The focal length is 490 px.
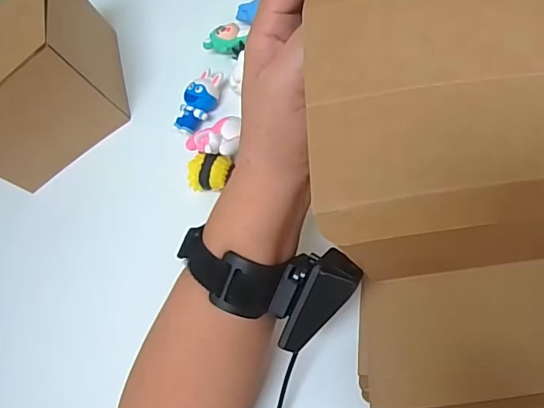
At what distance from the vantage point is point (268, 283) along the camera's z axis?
28.9 cm

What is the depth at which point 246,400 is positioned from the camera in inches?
12.08

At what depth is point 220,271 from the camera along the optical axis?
0.28m

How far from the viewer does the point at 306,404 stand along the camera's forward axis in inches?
14.45

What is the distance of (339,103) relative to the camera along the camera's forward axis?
0.650ft

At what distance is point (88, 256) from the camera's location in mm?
499

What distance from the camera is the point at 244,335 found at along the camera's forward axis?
11.30 inches

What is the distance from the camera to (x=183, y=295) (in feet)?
0.97
